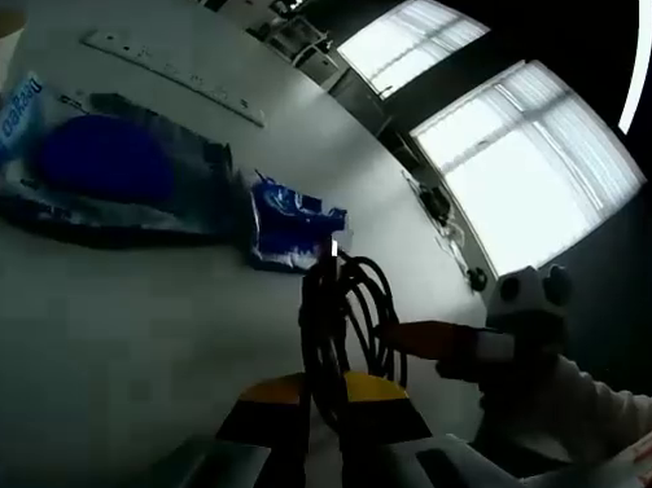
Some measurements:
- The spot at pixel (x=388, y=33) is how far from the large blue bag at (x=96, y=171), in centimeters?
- roughly 442.4 cm
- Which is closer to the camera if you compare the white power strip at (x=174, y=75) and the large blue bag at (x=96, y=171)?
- The large blue bag is closer.
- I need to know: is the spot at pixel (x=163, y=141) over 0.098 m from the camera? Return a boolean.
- true
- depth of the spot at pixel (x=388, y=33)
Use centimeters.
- Depth: 309.6 cm.
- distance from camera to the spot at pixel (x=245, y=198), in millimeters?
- Estimated at 214 mm.
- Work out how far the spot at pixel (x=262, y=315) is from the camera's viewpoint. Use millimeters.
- Maybe 194 mm.
